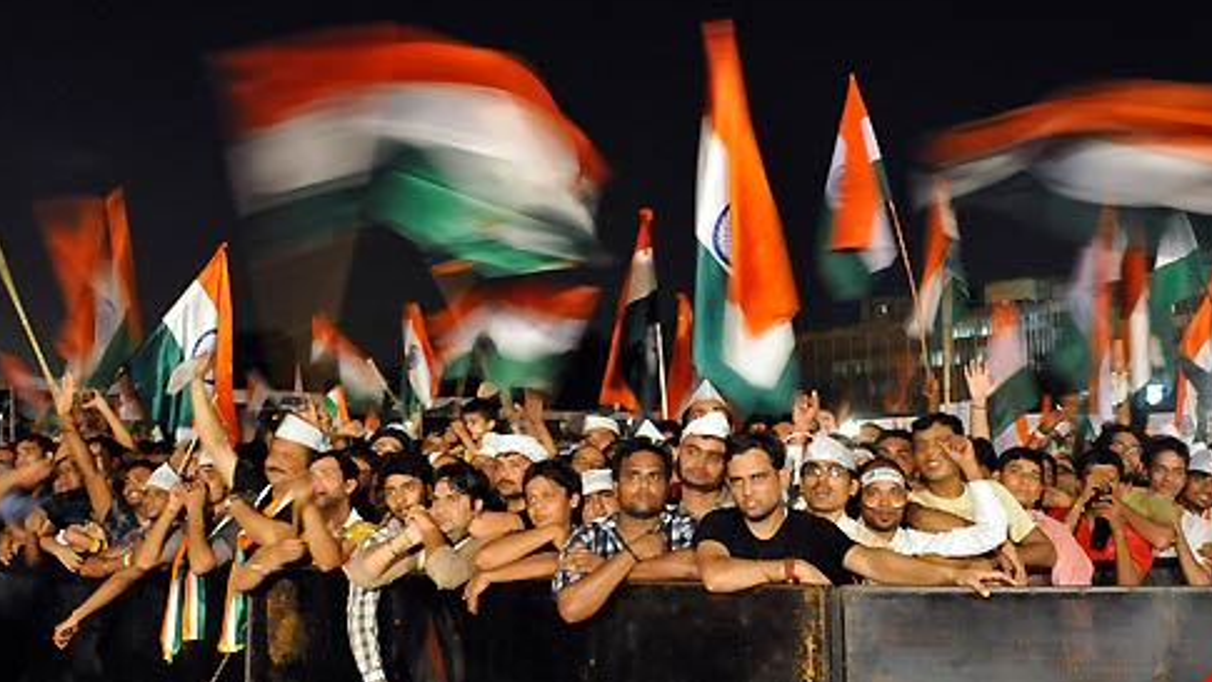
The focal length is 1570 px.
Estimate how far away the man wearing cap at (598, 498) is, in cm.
749.6
